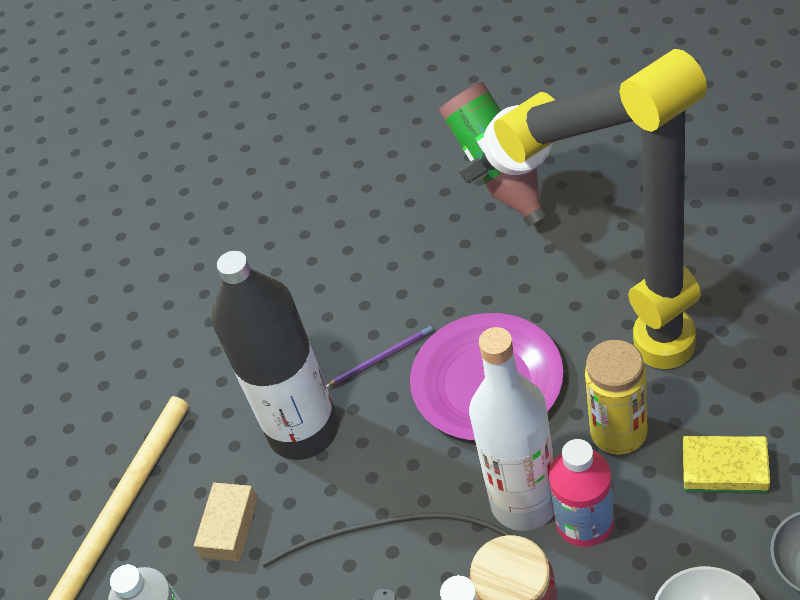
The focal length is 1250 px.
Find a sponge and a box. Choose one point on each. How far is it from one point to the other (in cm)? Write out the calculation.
Sponge: at (726, 464), depth ≈ 133.3 cm
Box: at (226, 522), depth ≈ 138.6 cm
Offset in the image plane ≈ 54.6 cm
Depth offset = 138.6 − 133.3 = 5.3 cm
Straight-line distance = √(offset in the image plane² + depth offset²) = √(54.6² + 5.3²) = 54.9 cm
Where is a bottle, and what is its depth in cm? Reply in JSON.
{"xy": [470, 131], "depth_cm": 154.0}
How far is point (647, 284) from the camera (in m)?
1.36
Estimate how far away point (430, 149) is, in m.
1.73
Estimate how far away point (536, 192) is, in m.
1.56
